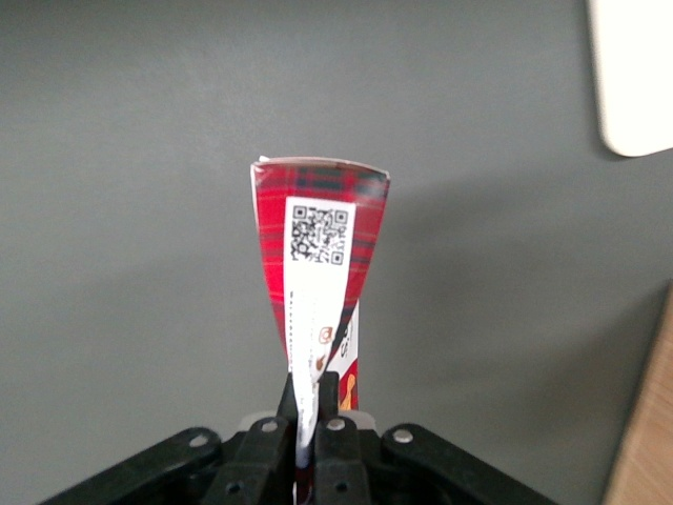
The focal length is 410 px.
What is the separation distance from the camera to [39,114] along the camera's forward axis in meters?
0.407

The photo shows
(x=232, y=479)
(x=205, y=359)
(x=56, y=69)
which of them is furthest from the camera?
(x=205, y=359)

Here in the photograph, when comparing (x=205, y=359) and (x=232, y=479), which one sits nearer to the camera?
(x=232, y=479)

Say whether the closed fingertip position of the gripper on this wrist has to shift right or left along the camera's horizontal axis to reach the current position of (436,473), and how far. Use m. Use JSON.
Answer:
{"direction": "right", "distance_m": 0.035}

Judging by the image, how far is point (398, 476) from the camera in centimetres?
10.4

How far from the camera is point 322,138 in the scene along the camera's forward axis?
0.421 meters

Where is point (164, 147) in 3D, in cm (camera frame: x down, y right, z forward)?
(-11.4, -18.0, 41.9)

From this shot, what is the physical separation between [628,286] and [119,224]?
22.88 inches

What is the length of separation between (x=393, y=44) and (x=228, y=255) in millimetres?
276

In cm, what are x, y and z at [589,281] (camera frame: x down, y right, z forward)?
(2.7, 29.1, 47.1)

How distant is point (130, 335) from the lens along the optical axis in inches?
18.60

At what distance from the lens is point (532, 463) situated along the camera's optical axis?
1.768 feet

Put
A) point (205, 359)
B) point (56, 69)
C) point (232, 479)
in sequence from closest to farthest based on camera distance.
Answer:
point (232, 479) < point (56, 69) < point (205, 359)

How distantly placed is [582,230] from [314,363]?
0.443 metres

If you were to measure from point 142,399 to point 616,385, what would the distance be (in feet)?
1.936

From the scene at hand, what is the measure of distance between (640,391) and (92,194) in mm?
691

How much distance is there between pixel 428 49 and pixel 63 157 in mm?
387

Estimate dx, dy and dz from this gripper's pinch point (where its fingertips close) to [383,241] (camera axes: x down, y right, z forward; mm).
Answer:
(-71, 61, 288)

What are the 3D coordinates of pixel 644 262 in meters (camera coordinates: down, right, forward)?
(0.005, 0.351, 0.467)

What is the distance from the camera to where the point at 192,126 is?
16.30 inches

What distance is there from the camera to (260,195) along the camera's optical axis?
0.115m

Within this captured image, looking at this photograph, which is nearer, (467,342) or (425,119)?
(425,119)

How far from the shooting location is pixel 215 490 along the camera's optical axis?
0.084m

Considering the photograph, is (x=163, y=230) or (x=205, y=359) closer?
(x=163, y=230)

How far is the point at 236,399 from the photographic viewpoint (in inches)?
19.65

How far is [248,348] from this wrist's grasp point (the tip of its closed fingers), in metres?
0.337

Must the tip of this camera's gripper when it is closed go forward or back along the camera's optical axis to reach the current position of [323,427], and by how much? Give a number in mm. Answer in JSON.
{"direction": "back", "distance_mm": 49}
